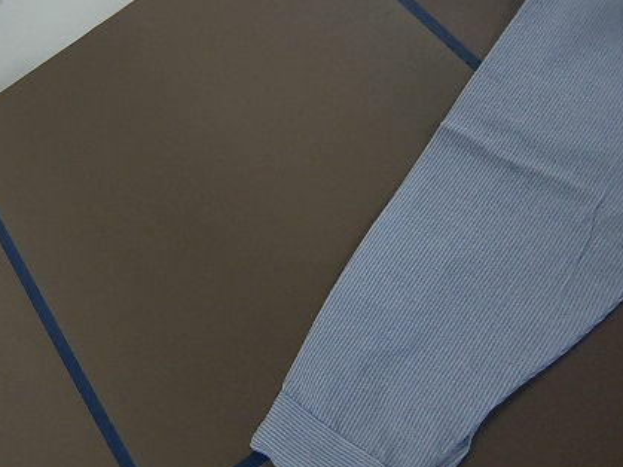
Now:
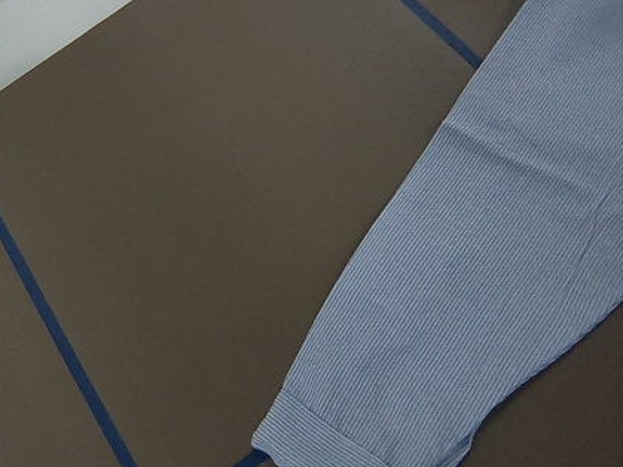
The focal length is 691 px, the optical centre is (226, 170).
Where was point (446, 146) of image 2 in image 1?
[445, 147]
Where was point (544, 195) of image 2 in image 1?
[543, 197]
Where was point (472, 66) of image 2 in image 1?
[470, 67]
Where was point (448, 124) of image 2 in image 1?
[446, 125]
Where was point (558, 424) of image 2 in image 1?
[556, 426]
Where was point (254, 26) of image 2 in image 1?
[253, 27]
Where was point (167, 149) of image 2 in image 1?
[166, 151]
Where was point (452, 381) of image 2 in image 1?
[451, 383]
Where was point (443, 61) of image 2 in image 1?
[442, 63]
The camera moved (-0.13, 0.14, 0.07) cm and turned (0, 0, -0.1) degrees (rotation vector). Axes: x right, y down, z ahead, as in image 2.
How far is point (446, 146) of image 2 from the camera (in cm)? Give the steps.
Same point in image 1: (445, 147)
Lens distortion: small
Without the rotation = (445, 147) rotated by (0, 0, 0.1) degrees = (445, 147)
Disparity in x = 445 - 446 = -1 px, too small to triangulate
Depth by eye ≈ 54.1 cm
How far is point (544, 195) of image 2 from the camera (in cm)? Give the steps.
Same point in image 1: (543, 197)
Lens distortion: small
Without the rotation = (543, 197) rotated by (0, 0, 0.1) degrees = (543, 198)
Disparity in y = 198 - 195 = 3 px, too small to triangulate
Depth by eye ≈ 51.1 cm
